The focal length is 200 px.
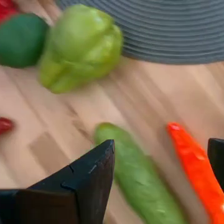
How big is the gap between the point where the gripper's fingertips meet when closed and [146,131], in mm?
121

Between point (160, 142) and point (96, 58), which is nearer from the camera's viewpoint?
point (96, 58)

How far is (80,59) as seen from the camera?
0.622 ft

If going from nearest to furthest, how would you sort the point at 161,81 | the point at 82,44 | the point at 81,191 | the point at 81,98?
the point at 81,191
the point at 82,44
the point at 161,81
the point at 81,98

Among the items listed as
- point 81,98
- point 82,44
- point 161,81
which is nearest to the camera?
point 82,44

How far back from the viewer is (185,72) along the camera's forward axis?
20.5 centimetres

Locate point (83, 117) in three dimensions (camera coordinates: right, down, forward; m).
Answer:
(-0.034, 0.006, 0.255)

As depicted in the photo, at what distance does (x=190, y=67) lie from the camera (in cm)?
20.3

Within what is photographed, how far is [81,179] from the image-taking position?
66 mm

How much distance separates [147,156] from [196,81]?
3.91 inches

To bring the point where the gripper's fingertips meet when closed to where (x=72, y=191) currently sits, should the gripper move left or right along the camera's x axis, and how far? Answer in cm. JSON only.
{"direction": "left", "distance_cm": 3.9}

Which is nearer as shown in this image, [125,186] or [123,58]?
[125,186]

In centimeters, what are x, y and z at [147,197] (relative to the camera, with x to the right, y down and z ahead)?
(3.4, 8.4, 19.3)

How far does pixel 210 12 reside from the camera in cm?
18.8

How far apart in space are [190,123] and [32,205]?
19.1cm

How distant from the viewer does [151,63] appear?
0.22 metres

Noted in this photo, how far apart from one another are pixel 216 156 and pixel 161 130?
132mm

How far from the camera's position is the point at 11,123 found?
0.28 meters

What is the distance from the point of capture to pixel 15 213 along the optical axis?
0.04m

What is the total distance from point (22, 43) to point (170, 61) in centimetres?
15.5

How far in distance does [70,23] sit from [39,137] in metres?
0.16

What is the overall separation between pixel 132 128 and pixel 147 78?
0.194 ft

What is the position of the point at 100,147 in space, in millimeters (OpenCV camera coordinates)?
(-5, 16, 95)

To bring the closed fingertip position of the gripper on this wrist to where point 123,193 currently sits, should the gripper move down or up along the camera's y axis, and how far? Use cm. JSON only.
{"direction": "down", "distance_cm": 6.5}

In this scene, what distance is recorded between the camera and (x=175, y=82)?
21.0cm

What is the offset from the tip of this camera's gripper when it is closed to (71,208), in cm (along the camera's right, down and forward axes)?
(-3.9, 0.8, -4.8)

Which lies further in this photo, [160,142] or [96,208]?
[160,142]
